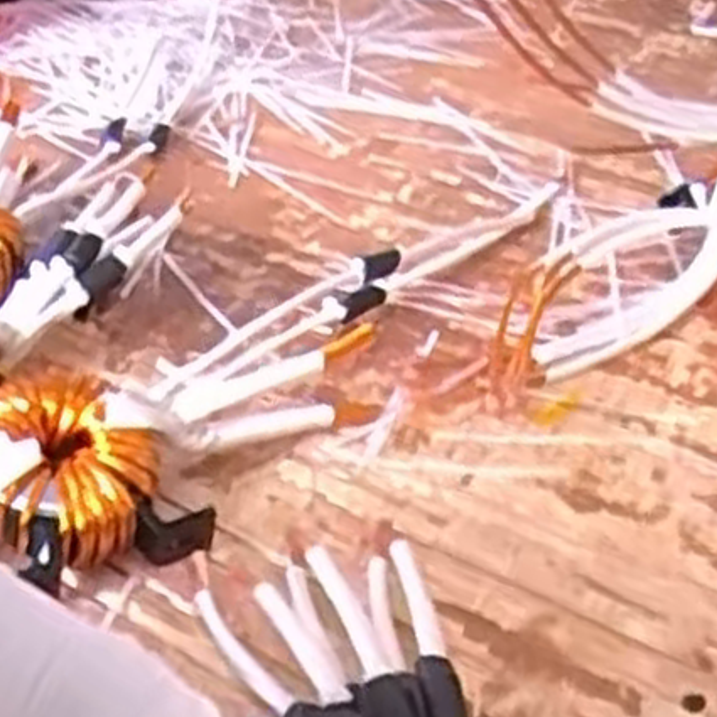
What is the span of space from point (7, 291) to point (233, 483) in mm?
195

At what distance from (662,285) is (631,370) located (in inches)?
3.72

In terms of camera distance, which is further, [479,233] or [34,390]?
[479,233]

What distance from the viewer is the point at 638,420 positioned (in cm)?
66.8

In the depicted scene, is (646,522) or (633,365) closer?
(646,522)

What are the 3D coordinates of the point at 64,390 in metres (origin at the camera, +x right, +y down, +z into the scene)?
(-0.137, 0.015, 0.591)

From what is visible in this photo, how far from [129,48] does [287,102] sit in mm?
158

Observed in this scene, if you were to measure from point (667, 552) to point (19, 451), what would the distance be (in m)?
0.29

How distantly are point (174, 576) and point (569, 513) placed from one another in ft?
0.61

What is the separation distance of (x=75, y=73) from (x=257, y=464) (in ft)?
1.64

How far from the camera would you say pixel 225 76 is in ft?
3.31

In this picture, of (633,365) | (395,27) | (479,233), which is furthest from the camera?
(395,27)

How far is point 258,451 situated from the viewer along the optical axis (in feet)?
2.07

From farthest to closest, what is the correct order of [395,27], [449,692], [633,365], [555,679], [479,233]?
[395,27]
[479,233]
[633,365]
[555,679]
[449,692]

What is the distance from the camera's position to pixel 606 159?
90.9 centimetres

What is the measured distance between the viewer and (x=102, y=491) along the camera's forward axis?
0.56 m

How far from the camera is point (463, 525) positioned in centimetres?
61.1

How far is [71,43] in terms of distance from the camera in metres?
1.05

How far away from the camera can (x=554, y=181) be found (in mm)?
882

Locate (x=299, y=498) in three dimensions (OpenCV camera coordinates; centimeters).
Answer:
(-2.9, 6.5, 61.5)

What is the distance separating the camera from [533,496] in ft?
2.05

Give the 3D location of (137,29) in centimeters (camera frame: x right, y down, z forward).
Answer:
(-19.0, -28.3, 107.0)

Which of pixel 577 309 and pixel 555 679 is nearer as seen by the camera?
pixel 555 679
